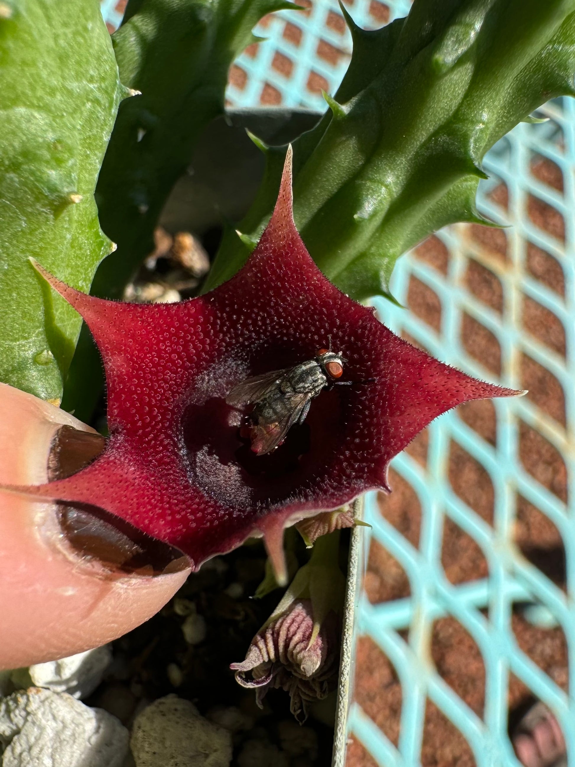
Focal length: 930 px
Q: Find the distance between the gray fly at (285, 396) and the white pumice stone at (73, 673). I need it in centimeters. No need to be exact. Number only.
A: 4
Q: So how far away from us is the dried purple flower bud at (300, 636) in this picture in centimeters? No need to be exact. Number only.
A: 8
